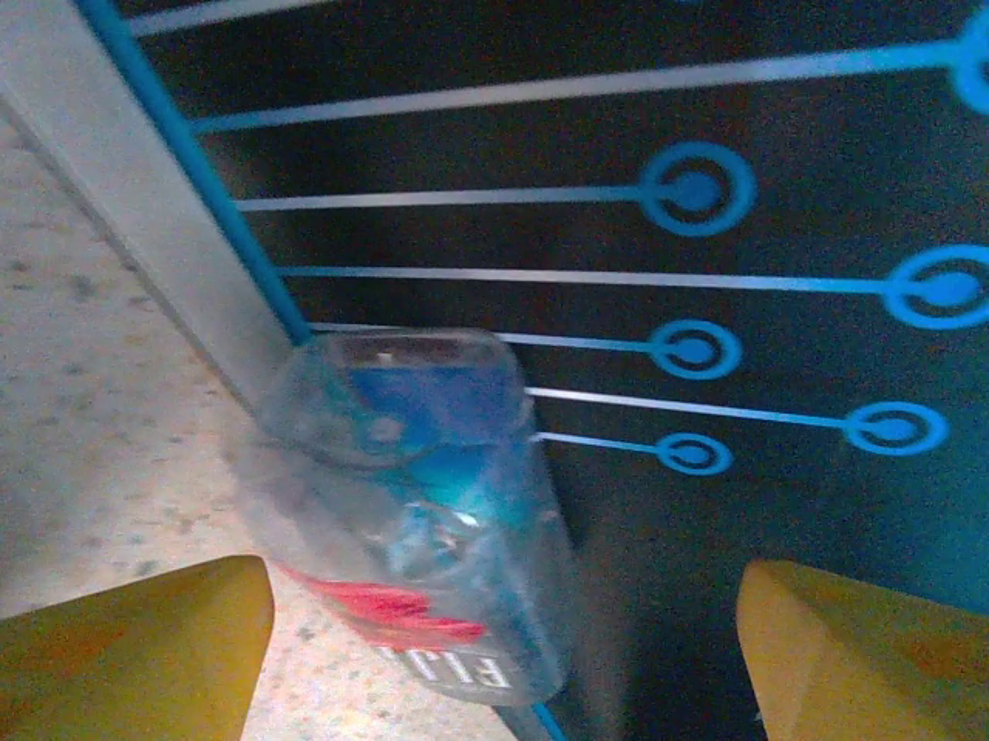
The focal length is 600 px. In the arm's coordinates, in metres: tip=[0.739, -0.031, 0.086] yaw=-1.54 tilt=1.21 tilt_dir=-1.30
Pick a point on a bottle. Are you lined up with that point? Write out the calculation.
Bottle: at (427, 510)
Where the gripper would land if it went straight down: (284, 536)
Error right in the image ≈ 0.011 m
Error up in the image ≈ 0.005 m
Image right, in the arm's axes = (cos(yaw), sin(yaw)) = (cos(-1.54), sin(-1.54)) = (0.031, -1.000)
Image up, in the arm's axes = (-sin(yaw), cos(yaw)) = (1.000, 0.031)
Move = error right × image right + error up × image up = 0.011 × (0.031, -1.000) + 0.005 × (1.000, 0.031) = (0.005, -0.011) m
New position = tip + move = (0.739, -0.031) + (0.005, -0.011) = (0.744, -0.042) m
Length of the move = √(0.005² + (-0.011)²) = 0.012 m
Lined up (within 0.02 m)? 0.012 < 0.02, so yes
